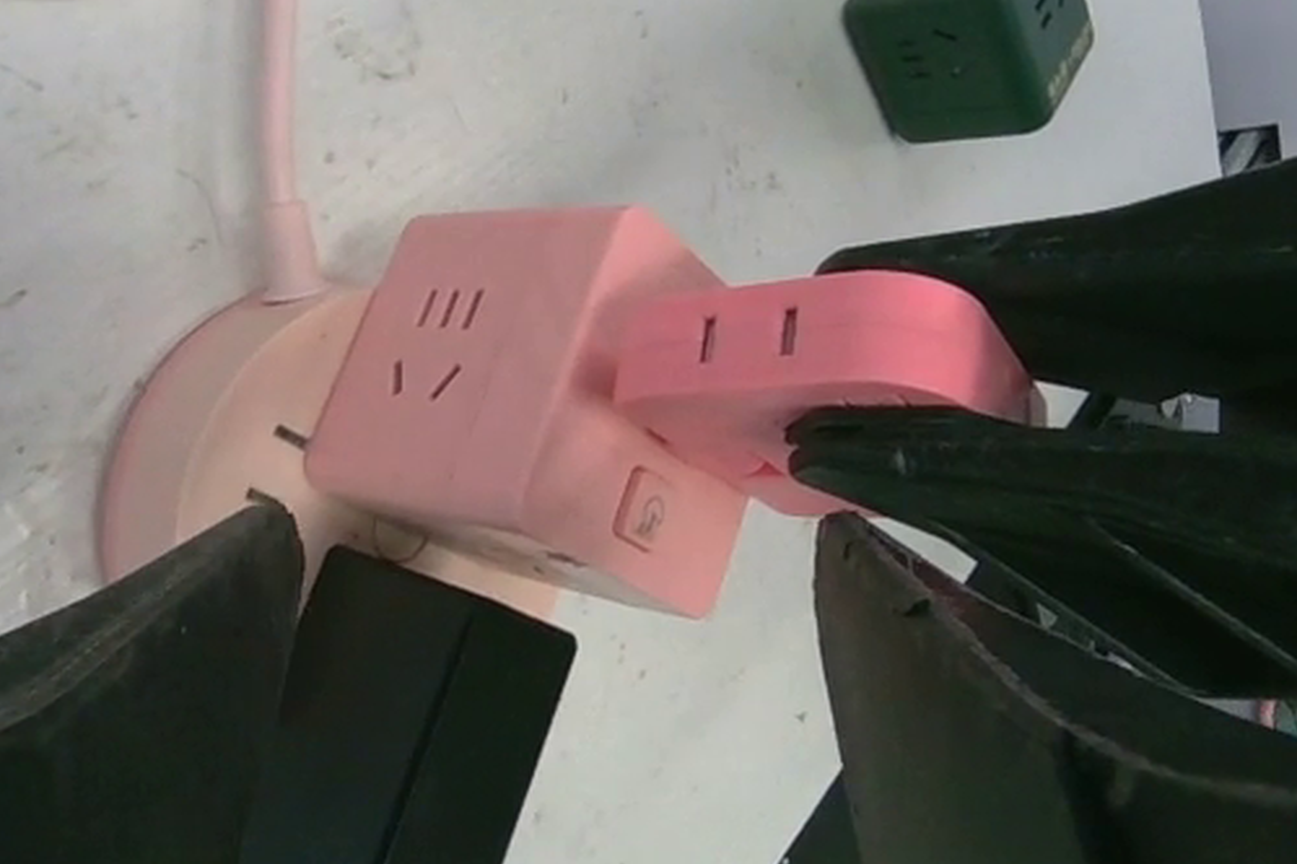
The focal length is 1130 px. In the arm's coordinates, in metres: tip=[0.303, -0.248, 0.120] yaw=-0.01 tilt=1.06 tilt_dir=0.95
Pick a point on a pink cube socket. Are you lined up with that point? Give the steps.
Pink cube socket: pixel (499, 390)
Spot straight below the gripper: (254, 466)
Gap right in the picture ≈ 0.019 m
Gap up in the picture ≈ 0.016 m
Picture right, in the arm's axes = (cos(yaw), sin(yaw)) = (cos(-0.01), sin(-0.01)) = (1.000, -0.010)
Picture up, in the arm's axes = (-sin(yaw), cos(yaw)) = (0.010, 1.000)
Move = gap right · picture right + gap up · picture up = 0.019 · (1.000, -0.010) + 0.016 · (0.010, 1.000) = (0.019, 0.016) m
Target = tip + move = (0.303, -0.248) + (0.019, 0.016) = (0.322, -0.232) m
Length of the move = √(0.019² + 0.016²) = 0.025 m
Lined up (within 0.02 m)? 0.025 ≥ 0.02, so no
